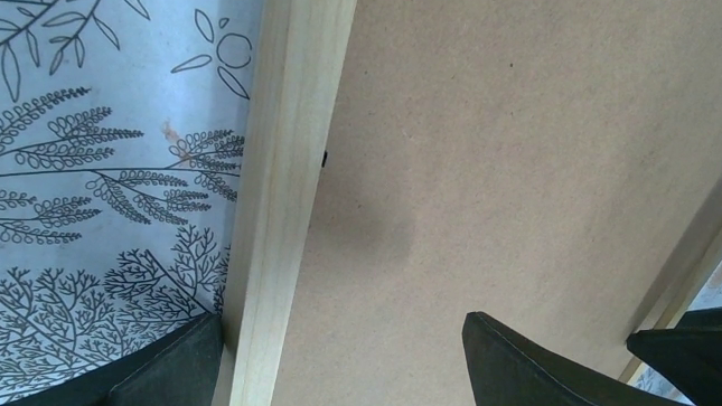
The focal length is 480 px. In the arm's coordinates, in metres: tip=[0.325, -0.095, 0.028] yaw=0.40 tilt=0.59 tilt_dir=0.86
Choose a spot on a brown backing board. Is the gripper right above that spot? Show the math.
Brown backing board: at (564, 116)
Where the gripper would land: (323, 291)
Offset right in the picture ≈ 0.097 m
Offset up in the picture ≈ 0.042 m
Picture right, in the arm's axes = (cos(yaw), sin(yaw)) = (cos(0.40), sin(0.40)) = (0.921, 0.389)
Picture up, in the arm's axes = (-sin(yaw), cos(yaw)) = (-0.389, 0.921)
Move = offset right · picture right + offset up · picture up = 0.097 · (0.921, 0.389) + 0.042 · (-0.389, 0.921) = (0.073, 0.076) m
Goal = tip + move = (0.325, -0.095) + (0.073, 0.076) = (0.398, -0.019) m
Length of the move = √(0.073² + 0.076²) = 0.105 m
Lined up (within 0.02 m)? 0.105 ≥ 0.02, so no
